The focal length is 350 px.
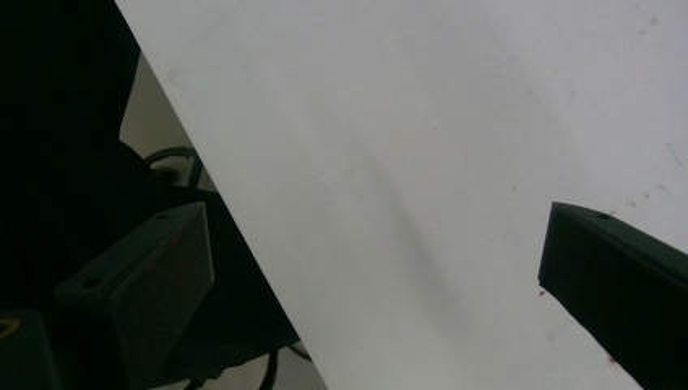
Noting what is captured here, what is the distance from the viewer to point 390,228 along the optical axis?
8.67 inches

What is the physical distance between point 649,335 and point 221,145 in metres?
0.226

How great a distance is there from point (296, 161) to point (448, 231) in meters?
0.105

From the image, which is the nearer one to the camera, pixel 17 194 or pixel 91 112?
pixel 17 194

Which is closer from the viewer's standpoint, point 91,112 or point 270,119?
point 270,119

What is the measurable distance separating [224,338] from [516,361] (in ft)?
0.813

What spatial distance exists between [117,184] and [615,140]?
0.406 m

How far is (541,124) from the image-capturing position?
20.8 centimetres

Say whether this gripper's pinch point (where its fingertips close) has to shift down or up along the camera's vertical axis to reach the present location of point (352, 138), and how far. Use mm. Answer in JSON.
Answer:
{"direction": "up", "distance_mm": 42}

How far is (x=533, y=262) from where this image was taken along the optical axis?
0.686 ft

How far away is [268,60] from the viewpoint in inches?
9.07

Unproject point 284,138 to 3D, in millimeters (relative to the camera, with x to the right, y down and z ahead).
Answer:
(-38, -36, 229)

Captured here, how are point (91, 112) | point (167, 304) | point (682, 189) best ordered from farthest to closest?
point (91, 112)
point (682, 189)
point (167, 304)

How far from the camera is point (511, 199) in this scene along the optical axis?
0.211m

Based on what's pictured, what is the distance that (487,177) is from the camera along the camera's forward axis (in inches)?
8.36

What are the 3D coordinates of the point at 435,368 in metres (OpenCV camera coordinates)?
(0.057, 0.107, 0.216)

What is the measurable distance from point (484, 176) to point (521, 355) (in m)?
0.109

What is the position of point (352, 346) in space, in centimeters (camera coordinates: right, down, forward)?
(0.6, 9.6, 22.3)

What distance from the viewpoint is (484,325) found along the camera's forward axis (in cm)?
21.3

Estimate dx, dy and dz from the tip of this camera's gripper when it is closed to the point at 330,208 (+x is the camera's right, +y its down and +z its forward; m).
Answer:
(-0.017, 0.002, 0.113)

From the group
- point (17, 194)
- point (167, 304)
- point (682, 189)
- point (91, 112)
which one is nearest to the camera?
point (167, 304)

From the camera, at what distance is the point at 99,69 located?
0.378 meters

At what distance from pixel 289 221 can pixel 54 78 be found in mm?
296

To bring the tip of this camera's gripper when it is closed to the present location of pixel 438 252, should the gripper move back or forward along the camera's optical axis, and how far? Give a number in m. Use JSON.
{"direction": "forward", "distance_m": 0.104}

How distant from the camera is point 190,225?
3.22 inches

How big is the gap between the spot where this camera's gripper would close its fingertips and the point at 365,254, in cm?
11.4

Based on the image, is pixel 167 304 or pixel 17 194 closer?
pixel 167 304
